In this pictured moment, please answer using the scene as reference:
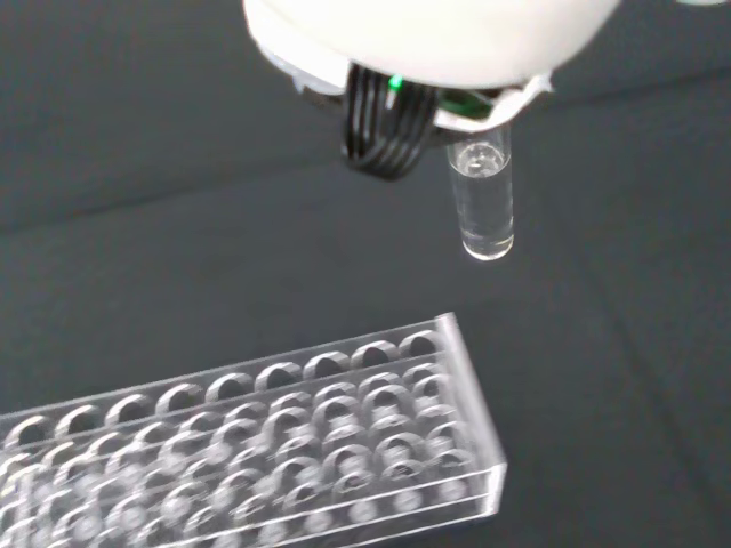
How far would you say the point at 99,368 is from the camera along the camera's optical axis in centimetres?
42.7

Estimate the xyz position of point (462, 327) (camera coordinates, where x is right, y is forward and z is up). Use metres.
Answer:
(0.057, 0.426, -0.032)

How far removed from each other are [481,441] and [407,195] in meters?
0.211

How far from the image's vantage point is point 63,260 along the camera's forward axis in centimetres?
47.6

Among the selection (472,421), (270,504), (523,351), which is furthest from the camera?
(523,351)

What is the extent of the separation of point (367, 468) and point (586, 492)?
11.5cm

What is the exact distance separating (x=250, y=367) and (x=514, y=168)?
23.4cm

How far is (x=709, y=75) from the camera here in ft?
1.757

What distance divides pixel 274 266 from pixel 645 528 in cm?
26.4

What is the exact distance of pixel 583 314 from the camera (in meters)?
0.425

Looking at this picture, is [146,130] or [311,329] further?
[146,130]

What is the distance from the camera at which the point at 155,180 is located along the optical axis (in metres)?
0.512

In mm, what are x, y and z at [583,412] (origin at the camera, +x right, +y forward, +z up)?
(119, 390, -77)

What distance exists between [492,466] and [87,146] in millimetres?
394

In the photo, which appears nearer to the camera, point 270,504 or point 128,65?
point 270,504

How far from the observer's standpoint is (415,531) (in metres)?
0.360

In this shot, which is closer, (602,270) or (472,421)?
(472,421)

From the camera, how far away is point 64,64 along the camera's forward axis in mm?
595

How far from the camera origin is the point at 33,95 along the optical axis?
22.66 inches

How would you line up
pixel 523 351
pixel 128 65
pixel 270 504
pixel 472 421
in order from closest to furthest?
pixel 472 421
pixel 270 504
pixel 523 351
pixel 128 65

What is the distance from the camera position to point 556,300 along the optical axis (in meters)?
0.432

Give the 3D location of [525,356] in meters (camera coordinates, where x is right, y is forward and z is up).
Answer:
(0.093, 0.412, -0.048)

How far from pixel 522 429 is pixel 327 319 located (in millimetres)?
135
